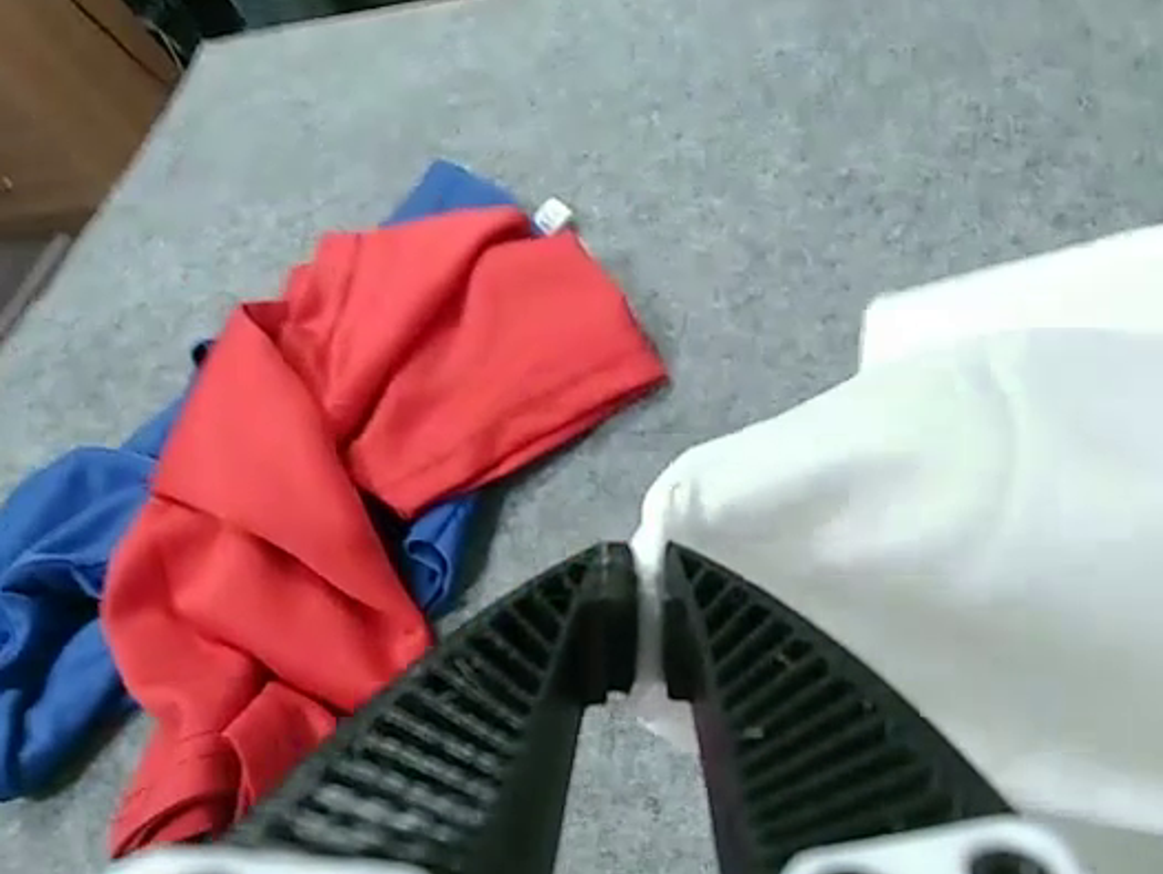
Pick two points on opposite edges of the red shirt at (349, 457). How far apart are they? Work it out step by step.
Real size ≈ 19.4 cm
Edges: (135, 697), (548, 235)
Size in the image = sqrt((548 - 135)^2 + (697 - 235)^2) = 620 px
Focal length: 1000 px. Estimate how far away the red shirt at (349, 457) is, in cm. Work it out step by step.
Depth = focal length * real size / size in the image = 1000 * 19.4 / 620 = 31.3 cm
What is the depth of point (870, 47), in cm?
40.3
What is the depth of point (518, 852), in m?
0.09
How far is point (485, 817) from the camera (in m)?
0.08
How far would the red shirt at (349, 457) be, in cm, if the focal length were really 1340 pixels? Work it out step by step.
Depth = focal length * real size / size in the image = 1340 * 19.4 / 620 = 41.9 cm
